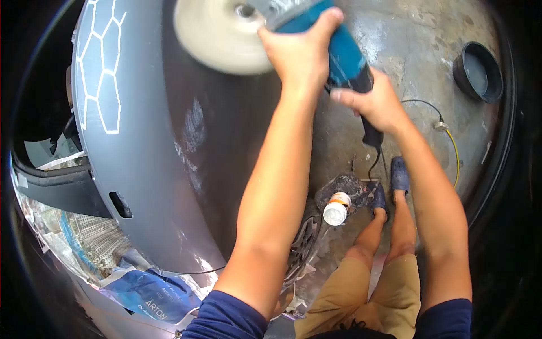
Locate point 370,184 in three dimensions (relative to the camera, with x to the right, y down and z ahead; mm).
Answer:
(552, 69, 927)

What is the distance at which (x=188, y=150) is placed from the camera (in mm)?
251

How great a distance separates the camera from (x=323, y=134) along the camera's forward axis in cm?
99.8

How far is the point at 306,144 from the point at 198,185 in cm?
19.7

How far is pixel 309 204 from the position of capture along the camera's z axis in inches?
37.66

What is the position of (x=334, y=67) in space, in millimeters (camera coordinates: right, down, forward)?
(79, -144, 198)

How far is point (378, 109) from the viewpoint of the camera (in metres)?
0.216

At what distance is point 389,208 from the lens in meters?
0.896

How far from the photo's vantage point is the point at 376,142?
0.340m

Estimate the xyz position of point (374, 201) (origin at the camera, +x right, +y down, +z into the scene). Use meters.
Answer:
(0.544, 0.164, 0.859)

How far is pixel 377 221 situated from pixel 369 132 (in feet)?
2.039

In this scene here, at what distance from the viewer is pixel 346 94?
22.1 cm

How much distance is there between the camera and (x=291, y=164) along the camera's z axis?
0.712ft

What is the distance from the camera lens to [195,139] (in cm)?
25.9
